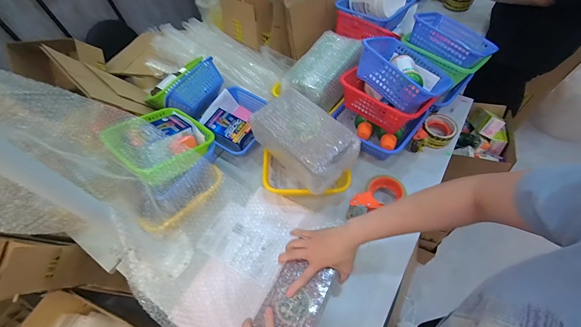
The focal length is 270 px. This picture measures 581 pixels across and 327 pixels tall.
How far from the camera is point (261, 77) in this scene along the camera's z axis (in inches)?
35.16

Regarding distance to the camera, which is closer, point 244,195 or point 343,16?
point 244,195

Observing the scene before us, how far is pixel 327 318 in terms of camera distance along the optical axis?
590 mm

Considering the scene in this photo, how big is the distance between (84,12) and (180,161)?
125.7 centimetres

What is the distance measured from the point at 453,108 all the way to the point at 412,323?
0.924 m

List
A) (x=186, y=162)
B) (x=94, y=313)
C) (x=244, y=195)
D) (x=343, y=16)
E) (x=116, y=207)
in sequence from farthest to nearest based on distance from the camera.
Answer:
(x=94, y=313) → (x=343, y=16) → (x=244, y=195) → (x=186, y=162) → (x=116, y=207)

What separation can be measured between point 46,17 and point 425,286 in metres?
2.084

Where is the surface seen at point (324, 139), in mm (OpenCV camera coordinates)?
(77, -55, 614)

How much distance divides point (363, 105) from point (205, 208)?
1.535 ft

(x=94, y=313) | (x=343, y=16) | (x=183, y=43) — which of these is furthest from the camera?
(x=94, y=313)

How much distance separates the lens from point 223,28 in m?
1.191

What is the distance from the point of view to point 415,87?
0.604 metres

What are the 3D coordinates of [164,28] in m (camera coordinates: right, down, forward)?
(-0.459, -0.491, 0.981)

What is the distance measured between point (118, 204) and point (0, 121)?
0.340 m

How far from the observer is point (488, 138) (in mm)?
1022

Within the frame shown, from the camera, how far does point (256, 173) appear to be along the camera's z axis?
31.56 inches

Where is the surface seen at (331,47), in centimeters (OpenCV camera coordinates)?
(12.3, -35.1, 81.5)

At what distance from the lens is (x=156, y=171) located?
0.553m

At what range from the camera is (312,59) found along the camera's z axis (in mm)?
799

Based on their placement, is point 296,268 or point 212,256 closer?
point 296,268

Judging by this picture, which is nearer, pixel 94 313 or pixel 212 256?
pixel 212 256

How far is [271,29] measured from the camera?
984 millimetres

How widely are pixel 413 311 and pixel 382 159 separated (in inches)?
32.86
